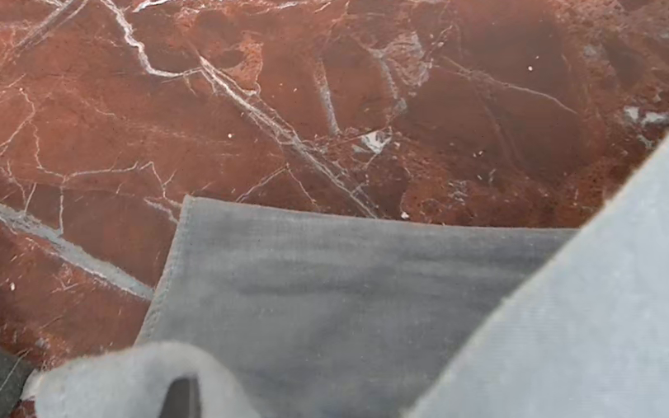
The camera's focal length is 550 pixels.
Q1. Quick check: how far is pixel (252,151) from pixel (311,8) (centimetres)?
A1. 7.7 centimetres

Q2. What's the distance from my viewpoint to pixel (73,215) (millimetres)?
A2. 243 millimetres

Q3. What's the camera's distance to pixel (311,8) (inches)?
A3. 10.8 inches

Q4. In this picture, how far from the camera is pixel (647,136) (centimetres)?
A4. 26.8 centimetres

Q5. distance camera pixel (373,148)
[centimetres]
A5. 26.0 centimetres

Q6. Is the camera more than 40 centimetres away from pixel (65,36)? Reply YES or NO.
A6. NO

